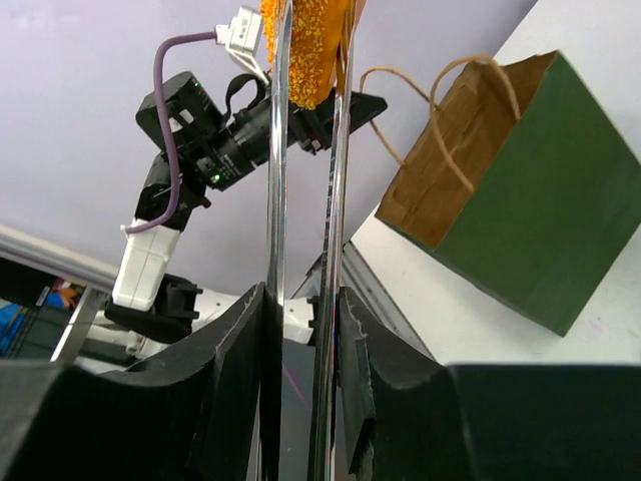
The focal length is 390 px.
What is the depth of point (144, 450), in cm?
4.6
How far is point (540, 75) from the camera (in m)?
0.372
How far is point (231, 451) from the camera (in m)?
0.080
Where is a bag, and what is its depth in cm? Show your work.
Location: (517, 185)
Edges: (457, 272), (582, 84)
Span in the image = sqrt((582 - 457)^2 + (272 - 84)^2) = 226 px
Actual span ≈ 20.5 cm
Depth = focal length * actual span / span in the image = 390 * 20.5 / 226 = 35.4 cm
